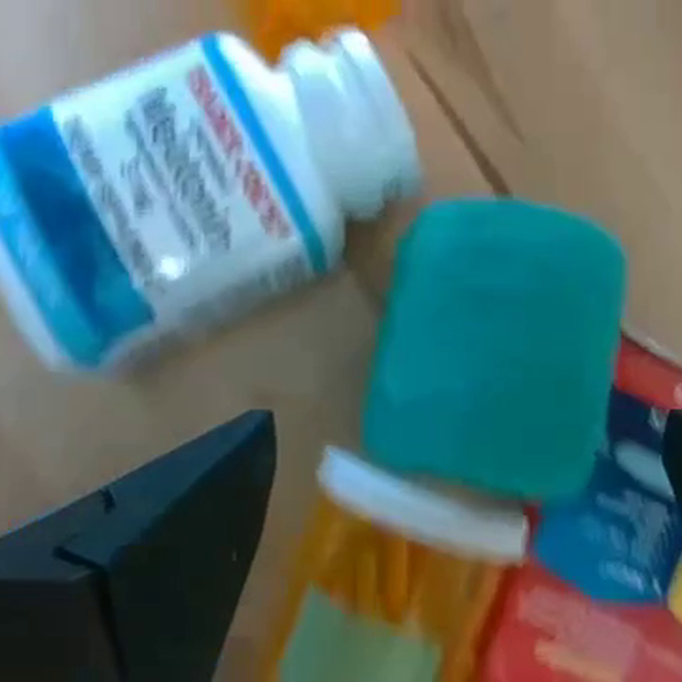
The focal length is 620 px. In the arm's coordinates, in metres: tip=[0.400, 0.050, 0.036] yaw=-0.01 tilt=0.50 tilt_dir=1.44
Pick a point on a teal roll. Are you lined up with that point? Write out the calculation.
Teal roll: at (493, 353)
Where the gripper would land: (480, 446)
Offset right in the picture ≈ 0.003 m
Offset up in the picture ≈ 0.018 m
Picture right, in the arm's axes = (cos(yaw), sin(yaw)) = (cos(-0.01), sin(-0.01)) = (1.000, -0.010)
Picture up, in the arm's axes = (-sin(yaw), cos(yaw)) = (0.010, 1.000)
Move = offset right × picture right + offset up × picture up = 0.003 × (1.000, -0.010) + 0.018 × (0.010, 1.000) = (0.003, 0.018) m
Target = tip + move = (0.400, 0.050) + (0.003, 0.018) = (0.403, 0.068) m
Length of the move = √(0.003² + 0.018²) = 0.018 m
Lined up (within 0.02 m)? 0.018 < 0.02, so yes
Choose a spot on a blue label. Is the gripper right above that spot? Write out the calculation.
Blue label: at (163, 190)
Where the gripper would land: (480, 446)
Offset right in the picture ≈ -0.061 m
Offset up in the picture ≈ 0.048 m
Picture right, in the arm's axes = (cos(yaw), sin(yaw)) = (cos(-0.01), sin(-0.01)) = (1.000, -0.010)
Picture up, in the arm's axes = (-sin(yaw), cos(yaw)) = (0.010, 1.000)
Move = offset right × picture right + offset up × picture up = -0.061 × (1.000, -0.010) + 0.048 × (0.010, 1.000) = (-0.061, 0.049) m
Target = tip + move = (0.400, 0.050) + (-0.061, 0.049) = (0.339, 0.099) m
Length of the move = √((-0.061)² + 0.049²) = 0.078 m
Lined up (within 0.02 m)? 0.078 ≥ 0.02, so no
